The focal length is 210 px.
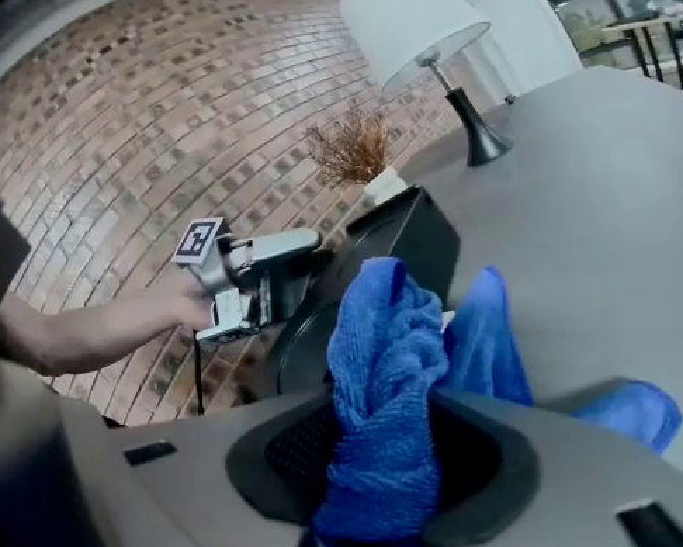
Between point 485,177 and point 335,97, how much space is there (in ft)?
2.81

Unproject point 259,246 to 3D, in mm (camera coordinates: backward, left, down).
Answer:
(-236, 93, -30)

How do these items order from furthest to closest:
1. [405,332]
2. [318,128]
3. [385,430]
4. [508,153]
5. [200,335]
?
[318,128] > [508,153] > [200,335] > [405,332] > [385,430]

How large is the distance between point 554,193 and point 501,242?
8.6 centimetres

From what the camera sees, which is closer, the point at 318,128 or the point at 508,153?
the point at 508,153

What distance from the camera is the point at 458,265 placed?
0.650 feet

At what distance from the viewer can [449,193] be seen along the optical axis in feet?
1.08

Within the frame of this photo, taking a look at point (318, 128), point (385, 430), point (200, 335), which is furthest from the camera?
point (318, 128)

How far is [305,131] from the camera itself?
0.72 metres

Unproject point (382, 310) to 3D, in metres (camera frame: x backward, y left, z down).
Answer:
(-0.099, -0.020, 0.018)

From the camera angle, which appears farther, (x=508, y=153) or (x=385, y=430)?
(x=508, y=153)

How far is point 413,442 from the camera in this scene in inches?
2.87

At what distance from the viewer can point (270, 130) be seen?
2.171 feet

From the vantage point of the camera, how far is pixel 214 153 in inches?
22.66

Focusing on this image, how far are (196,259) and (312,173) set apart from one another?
603 mm

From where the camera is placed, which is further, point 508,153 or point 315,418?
point 508,153

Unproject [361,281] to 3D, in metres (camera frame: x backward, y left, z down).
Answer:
(-0.105, -0.010, 0.004)

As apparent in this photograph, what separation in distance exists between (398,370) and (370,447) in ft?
0.12

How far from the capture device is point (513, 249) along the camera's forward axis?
0.15 metres

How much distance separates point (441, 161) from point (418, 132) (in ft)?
2.52

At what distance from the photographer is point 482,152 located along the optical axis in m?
0.29

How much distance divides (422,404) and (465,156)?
50.3 centimetres

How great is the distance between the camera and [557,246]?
11.7cm
